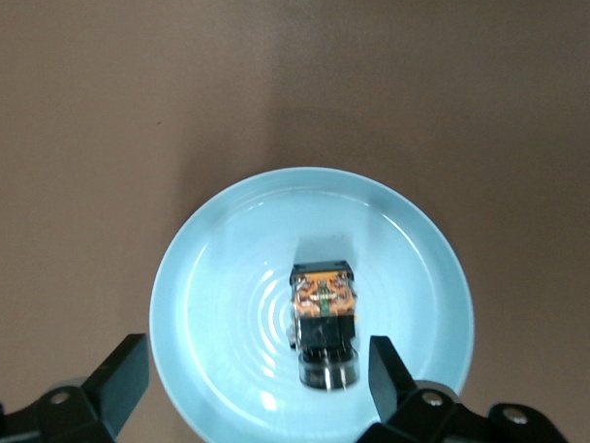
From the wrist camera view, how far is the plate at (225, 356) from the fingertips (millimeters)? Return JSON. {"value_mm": 75}
